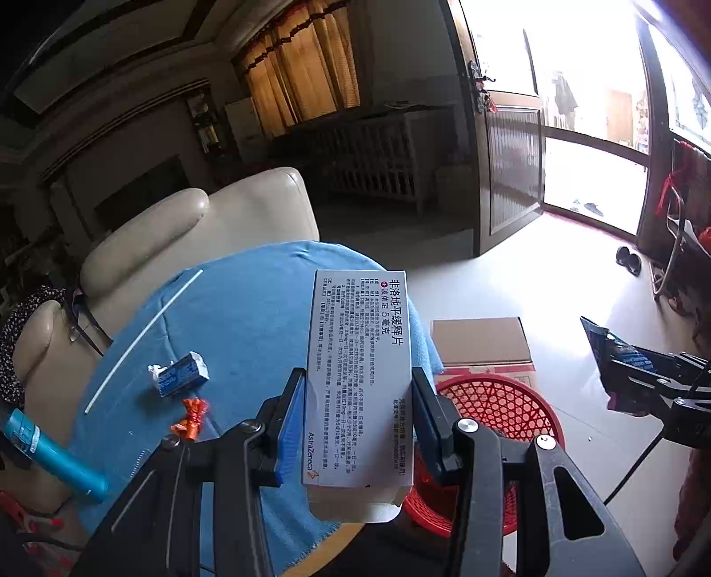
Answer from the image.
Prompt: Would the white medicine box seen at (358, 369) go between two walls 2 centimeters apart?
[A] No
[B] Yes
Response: A

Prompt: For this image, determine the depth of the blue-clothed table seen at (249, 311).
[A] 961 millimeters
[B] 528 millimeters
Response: B

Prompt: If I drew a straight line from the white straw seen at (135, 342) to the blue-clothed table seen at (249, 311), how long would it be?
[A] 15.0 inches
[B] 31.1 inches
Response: A

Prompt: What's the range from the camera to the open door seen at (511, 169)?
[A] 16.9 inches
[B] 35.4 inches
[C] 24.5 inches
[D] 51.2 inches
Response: D

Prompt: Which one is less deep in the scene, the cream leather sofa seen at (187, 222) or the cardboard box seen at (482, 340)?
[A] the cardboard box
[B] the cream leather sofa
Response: A

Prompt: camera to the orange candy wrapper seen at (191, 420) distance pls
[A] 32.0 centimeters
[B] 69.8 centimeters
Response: A

